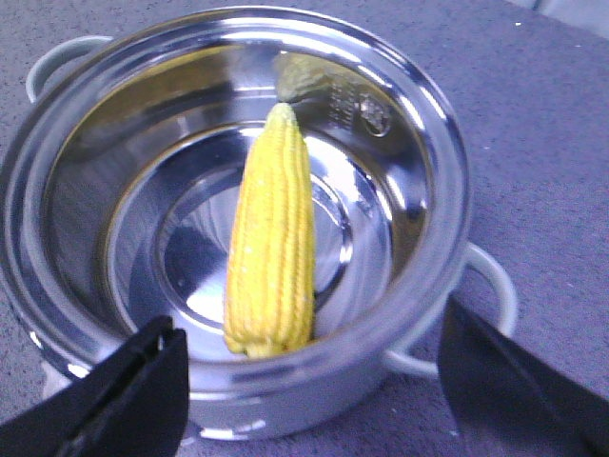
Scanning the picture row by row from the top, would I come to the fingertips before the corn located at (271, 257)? no
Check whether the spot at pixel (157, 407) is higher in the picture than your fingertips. no
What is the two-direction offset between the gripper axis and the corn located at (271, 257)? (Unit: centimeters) 2.0 centimetres left / 3.8 centimetres down
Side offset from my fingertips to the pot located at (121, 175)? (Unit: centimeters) 12.1 centimetres left
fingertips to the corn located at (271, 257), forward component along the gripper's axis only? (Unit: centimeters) 13.1 centimetres
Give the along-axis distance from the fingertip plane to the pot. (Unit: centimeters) 19.6 centimetres
